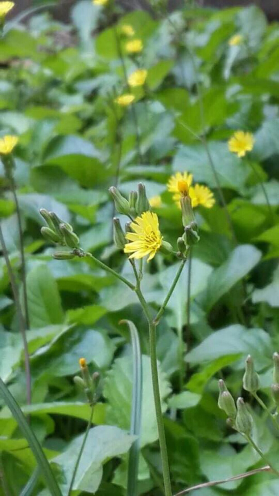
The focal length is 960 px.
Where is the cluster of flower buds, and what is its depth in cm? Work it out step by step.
Pixel: (59, 234)
Opposite edges: (42, 208), (73, 257)
Size in pixels = √((73 − 42)² + (257 − 208)²) = 58 px
Physical size ≈ 1.3 cm
Distance = focal length × physical size ÷ size in pixels = 960 × 1.3 ÷ 58 = 21.5 cm
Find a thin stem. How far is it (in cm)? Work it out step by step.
Pixel: (110, 270)
Opposite edges: (84, 252), (135, 288)
Size in pixels = √((135 − 84)² + (288 − 252)²) = 62 px
Physical size ≈ 1.4 cm
Distance = focal length × physical size ÷ size in pixels = 960 × 1.4 ÷ 62 = 21.7 cm
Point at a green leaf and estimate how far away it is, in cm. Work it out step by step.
Pixel: (43, 298)
Opposite edges: (38, 265), (47, 325)
Size in pixels = √((47 − 38)² + (325 − 265)²) = 61 px
Physical size ≈ 2.1 cm
Distance = focal length × physical size ÷ size in pixels = 960 × 2.1 ÷ 61 = 33.0 cm
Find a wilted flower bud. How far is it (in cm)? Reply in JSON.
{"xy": [243, 417], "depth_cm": 21.7}
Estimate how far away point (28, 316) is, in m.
0.332
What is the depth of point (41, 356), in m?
0.305
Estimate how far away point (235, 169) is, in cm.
39.7
